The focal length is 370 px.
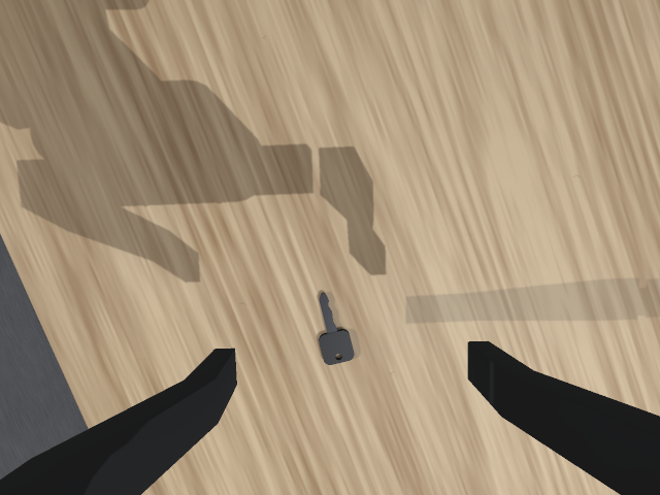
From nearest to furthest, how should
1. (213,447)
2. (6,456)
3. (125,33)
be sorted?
(125,33) < (213,447) < (6,456)

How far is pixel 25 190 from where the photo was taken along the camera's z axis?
0.208 m

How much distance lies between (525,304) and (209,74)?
0.228m

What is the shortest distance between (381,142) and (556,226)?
0.374 ft

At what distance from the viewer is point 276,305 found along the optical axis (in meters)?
0.218

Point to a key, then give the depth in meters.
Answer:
[333, 337], 0.217 meters

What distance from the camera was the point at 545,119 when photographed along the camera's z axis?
21.5 cm

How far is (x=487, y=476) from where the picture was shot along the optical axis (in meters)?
0.231

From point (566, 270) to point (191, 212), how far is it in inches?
8.82

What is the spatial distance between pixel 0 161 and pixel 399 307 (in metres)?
0.248

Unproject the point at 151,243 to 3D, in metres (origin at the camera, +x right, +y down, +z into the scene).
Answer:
(-0.106, -0.002, 0.213)

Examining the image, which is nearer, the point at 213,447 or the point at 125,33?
the point at 125,33

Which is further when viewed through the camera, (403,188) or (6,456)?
(6,456)

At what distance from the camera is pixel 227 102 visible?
0.682ft

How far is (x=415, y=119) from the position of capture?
21.2cm

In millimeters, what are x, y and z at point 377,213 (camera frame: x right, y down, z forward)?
(28, -20, 216)

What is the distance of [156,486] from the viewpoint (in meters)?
0.225

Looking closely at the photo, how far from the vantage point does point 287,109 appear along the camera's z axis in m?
0.209
